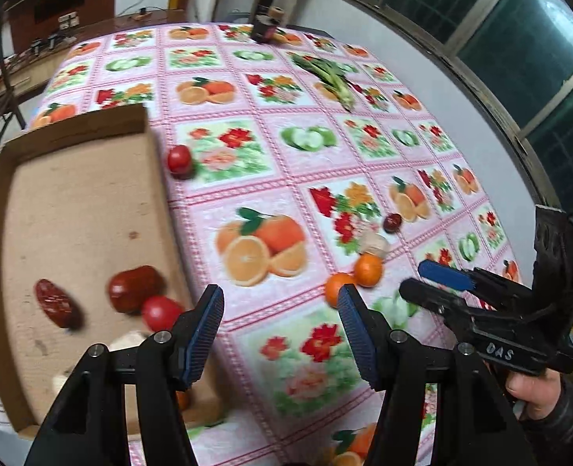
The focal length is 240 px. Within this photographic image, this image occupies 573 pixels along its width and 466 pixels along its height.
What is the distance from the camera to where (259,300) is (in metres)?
0.210

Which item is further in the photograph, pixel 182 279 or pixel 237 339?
pixel 237 339

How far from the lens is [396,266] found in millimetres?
278

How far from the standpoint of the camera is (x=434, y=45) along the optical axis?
89.1 centimetres

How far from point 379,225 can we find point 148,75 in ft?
1.358

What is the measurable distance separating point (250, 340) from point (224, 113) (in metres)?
0.274

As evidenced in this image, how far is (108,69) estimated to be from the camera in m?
0.255

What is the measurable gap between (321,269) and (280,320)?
6.8cm

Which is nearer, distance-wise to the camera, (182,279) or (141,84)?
(182,279)

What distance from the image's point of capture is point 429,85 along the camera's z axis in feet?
3.254

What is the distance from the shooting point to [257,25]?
38.7cm

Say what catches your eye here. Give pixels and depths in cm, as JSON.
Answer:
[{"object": "cardboard tray", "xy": [80, 205], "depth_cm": 17.3}, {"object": "dark jar", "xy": [267, 27], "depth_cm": 38.7}, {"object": "tomato", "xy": [179, 159], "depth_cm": 21.4}]

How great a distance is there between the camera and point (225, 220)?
23.0cm

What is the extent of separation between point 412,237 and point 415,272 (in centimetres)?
5.2

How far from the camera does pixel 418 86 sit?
1.059 metres

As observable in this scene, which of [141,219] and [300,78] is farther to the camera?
[300,78]

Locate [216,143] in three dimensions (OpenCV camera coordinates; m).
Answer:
(-0.083, -0.105, 0.264)

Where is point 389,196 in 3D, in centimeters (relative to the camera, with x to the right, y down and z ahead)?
(14.7, -5.1, 32.4)
